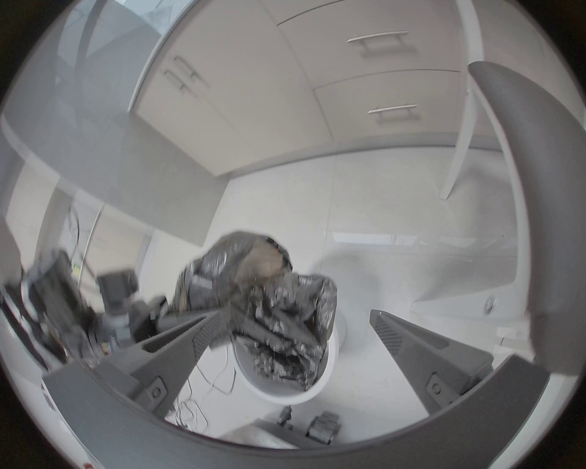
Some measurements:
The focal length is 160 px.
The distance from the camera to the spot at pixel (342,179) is 24.2 inches.
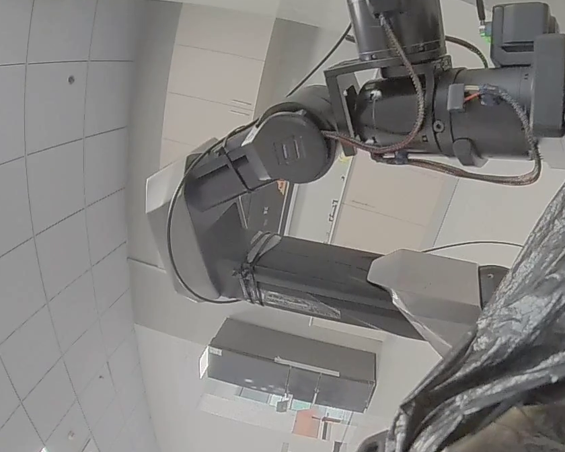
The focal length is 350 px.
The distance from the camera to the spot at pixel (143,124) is 120.9 inches.
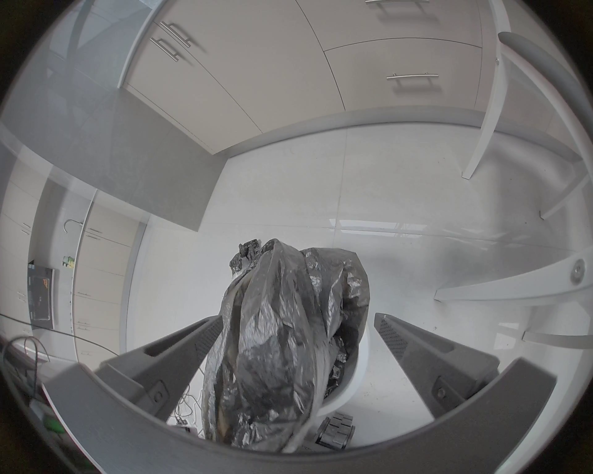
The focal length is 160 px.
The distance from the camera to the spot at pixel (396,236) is 15.2 inches.
